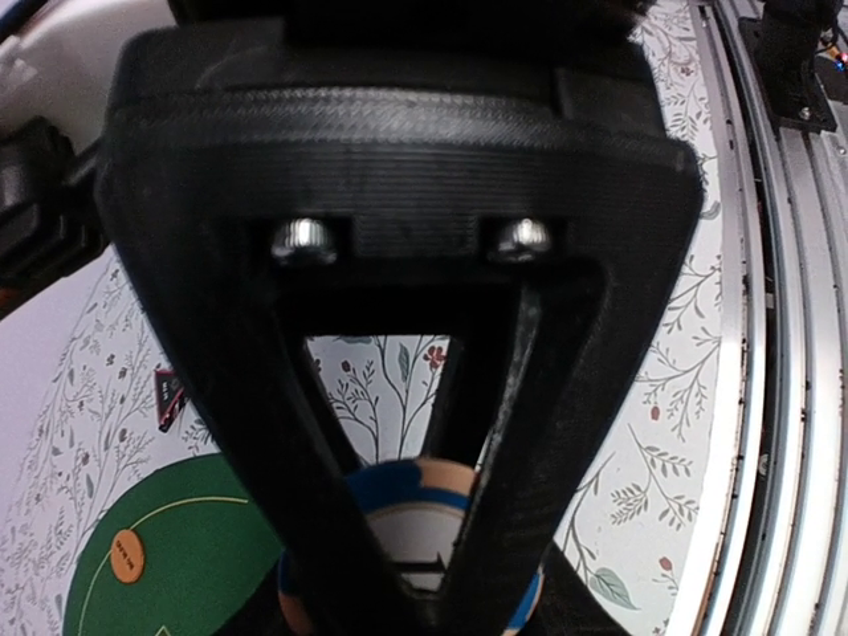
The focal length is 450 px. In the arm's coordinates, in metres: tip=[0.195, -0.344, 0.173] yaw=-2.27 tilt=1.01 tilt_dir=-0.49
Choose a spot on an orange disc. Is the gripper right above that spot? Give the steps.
Orange disc: pixel (127, 550)
Going straight down, the gripper lands at: (421, 540)
Error right in the picture ≈ -0.324 m
Error up in the picture ≈ -0.031 m
Picture right, in the arm's axes = (cos(yaw), sin(yaw)) = (cos(-2.27), sin(-2.27)) = (-0.644, -0.765)
Picture up, in the arm's axes = (-sin(yaw), cos(yaw)) = (0.765, -0.644)
Move = error right × picture right + error up × picture up = -0.324 × (-0.644, -0.765) + (-0.031) × (0.765, -0.644) = (0.185, 0.268) m
New position = tip + move = (0.195, -0.344) + (0.185, 0.268) = (0.380, -0.076) m
Length of the move = √(0.185² + 0.268²) = 0.326 m
Lined up (within 0.02 m)? 0.326 ≥ 0.02, so no
